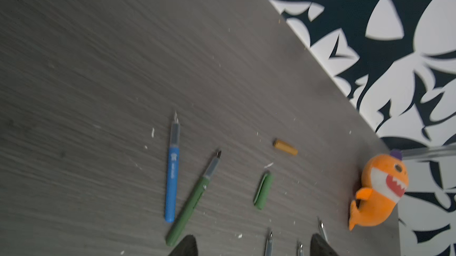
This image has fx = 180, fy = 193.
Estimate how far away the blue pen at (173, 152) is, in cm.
20.8
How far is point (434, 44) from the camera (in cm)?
42.5
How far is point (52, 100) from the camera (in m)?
0.164
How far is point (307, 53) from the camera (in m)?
0.465
